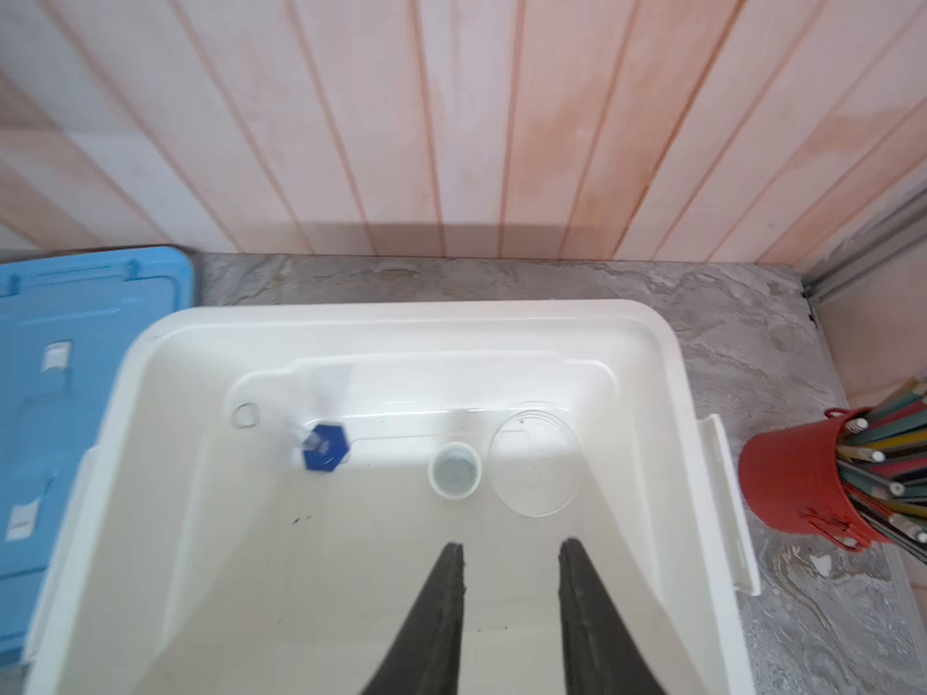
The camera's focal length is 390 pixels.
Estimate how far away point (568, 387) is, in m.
0.33
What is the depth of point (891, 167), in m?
0.36
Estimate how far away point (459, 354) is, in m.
0.28
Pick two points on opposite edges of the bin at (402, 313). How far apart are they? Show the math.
Actual span ≈ 36.3 cm
Opposite edges: (70, 497), (740, 497)
Apparent span = 740 − 70 = 670 px
